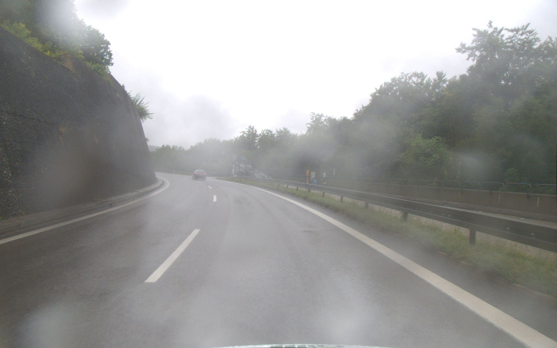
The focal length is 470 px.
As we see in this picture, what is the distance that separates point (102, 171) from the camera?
2354 centimetres

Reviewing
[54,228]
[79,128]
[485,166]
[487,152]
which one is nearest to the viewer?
[54,228]

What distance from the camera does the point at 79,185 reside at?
64.4 feet

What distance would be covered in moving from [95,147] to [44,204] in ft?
28.7

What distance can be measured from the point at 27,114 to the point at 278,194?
57.2 feet

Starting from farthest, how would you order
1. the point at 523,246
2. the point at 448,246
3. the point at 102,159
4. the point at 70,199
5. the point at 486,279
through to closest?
the point at 102,159 → the point at 70,199 → the point at 448,246 → the point at 523,246 → the point at 486,279

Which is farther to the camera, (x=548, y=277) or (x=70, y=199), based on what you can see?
(x=70, y=199)

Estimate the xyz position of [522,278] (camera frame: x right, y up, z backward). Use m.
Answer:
(3.16, -1.35, -6.17)

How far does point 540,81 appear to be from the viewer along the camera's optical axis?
38144 millimetres

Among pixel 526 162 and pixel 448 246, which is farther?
pixel 526 162

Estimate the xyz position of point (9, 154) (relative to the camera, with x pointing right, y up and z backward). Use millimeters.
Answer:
(-8259, 494, -14123)

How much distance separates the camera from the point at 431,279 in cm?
670

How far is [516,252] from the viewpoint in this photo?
7633 millimetres

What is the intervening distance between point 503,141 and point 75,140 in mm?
26866

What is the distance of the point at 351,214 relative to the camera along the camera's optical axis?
16111mm

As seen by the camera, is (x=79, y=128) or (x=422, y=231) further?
(x=79, y=128)

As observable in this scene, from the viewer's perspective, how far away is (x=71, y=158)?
64.5ft

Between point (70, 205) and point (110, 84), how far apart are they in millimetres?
16755

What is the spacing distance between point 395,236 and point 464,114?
39024 mm

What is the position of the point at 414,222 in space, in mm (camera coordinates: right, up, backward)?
(3416, -1269, -12174)

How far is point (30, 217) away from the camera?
1378 cm

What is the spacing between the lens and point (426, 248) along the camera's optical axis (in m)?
9.37

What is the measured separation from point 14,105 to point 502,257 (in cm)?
1517
